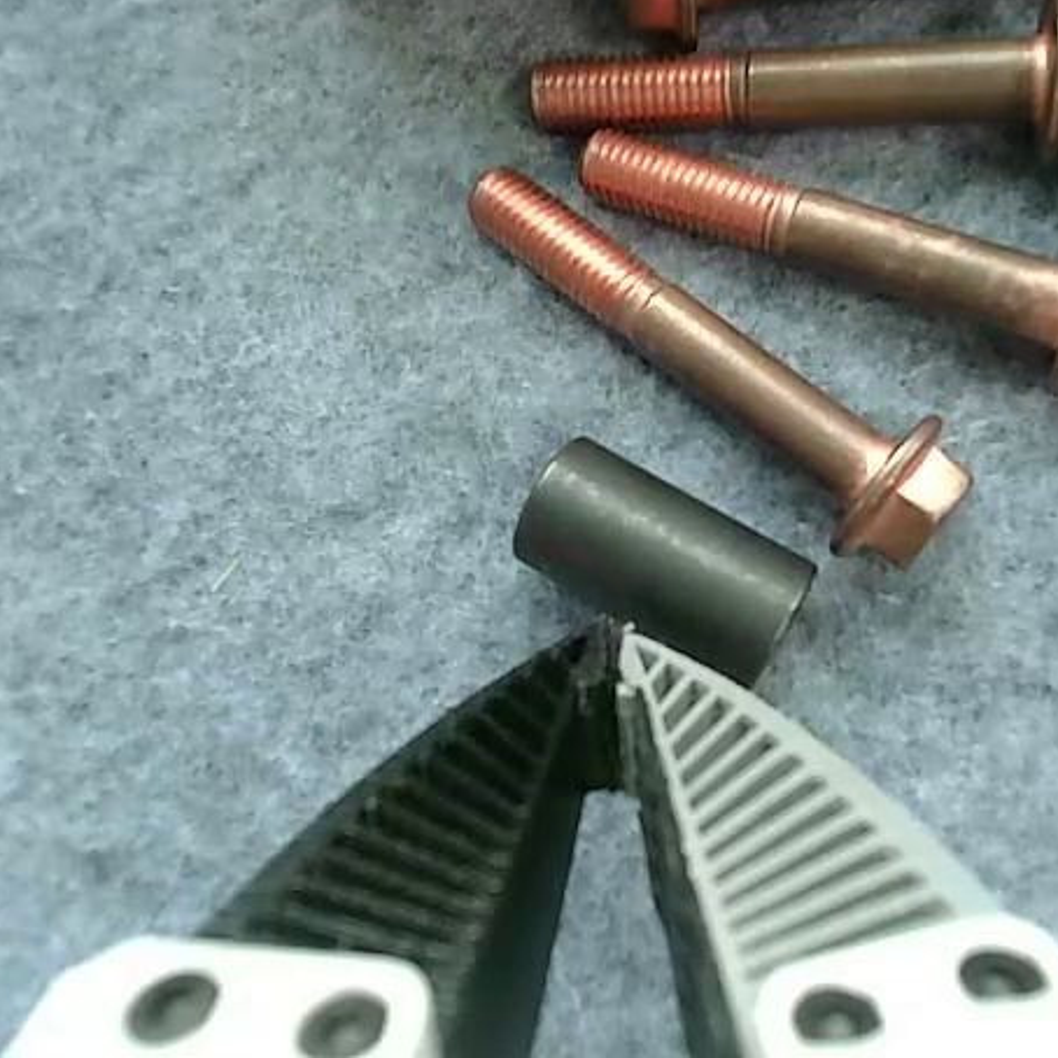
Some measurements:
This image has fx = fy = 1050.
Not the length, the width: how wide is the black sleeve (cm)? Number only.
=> 1.7
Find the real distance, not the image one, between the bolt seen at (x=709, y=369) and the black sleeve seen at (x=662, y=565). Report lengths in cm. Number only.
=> 2.6
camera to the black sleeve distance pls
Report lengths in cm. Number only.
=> 12.3
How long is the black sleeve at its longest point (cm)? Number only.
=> 3.4
